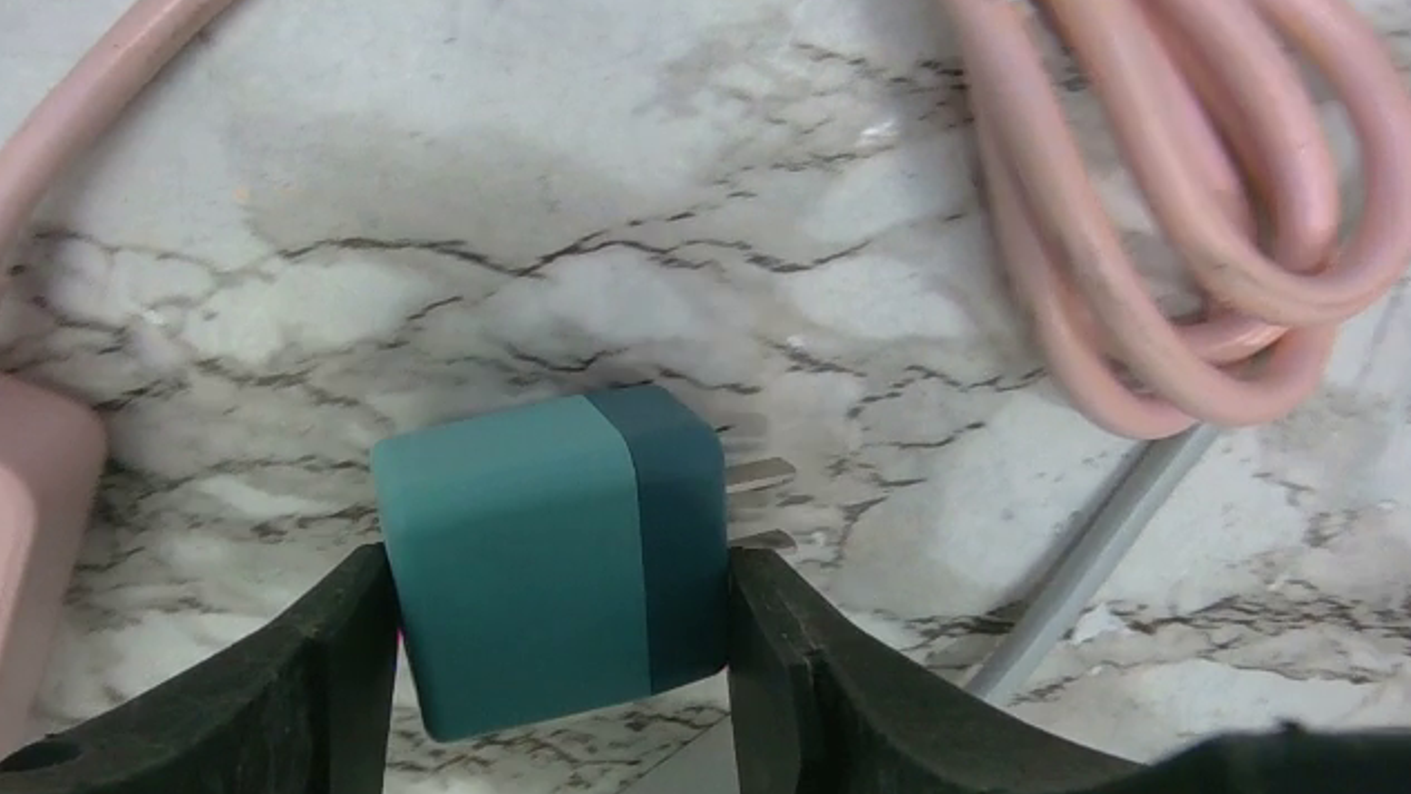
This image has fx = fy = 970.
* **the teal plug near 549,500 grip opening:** 44 mm
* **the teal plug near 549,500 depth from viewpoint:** 124 mm
